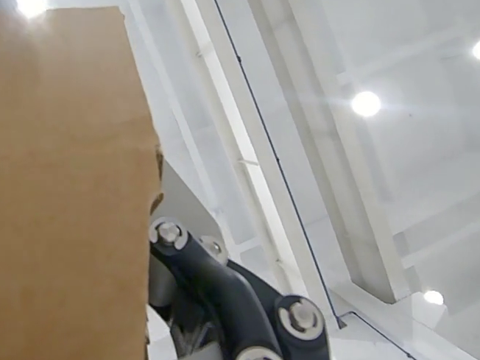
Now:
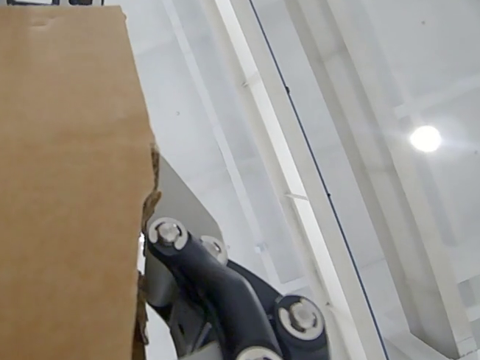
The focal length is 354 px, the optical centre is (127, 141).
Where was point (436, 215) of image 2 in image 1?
[374, 174]
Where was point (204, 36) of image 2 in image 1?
[157, 5]
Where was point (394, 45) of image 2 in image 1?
[338, 14]
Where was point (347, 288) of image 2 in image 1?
[295, 245]
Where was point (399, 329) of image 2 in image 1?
[341, 279]
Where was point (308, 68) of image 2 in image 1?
[258, 37]
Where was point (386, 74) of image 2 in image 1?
[330, 43]
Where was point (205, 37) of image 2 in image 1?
[158, 6]
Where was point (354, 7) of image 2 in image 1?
out of view
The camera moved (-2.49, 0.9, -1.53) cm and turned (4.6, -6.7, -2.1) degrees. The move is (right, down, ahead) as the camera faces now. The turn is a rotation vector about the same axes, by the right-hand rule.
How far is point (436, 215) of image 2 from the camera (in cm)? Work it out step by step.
Same point in image 1: (374, 174)
Lens distortion: too large to triangulate
Depth ~ 394.0 cm
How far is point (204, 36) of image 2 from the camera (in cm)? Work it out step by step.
Same point in image 1: (157, 5)
Lens distortion: small
Without the rotation = (157, 5) rotated by (-4.6, 6.7, 2.1) degrees = (202, 37)
Disparity in x = 202 - 204 = -2 px, too small to triangulate
Depth ~ 474.6 cm
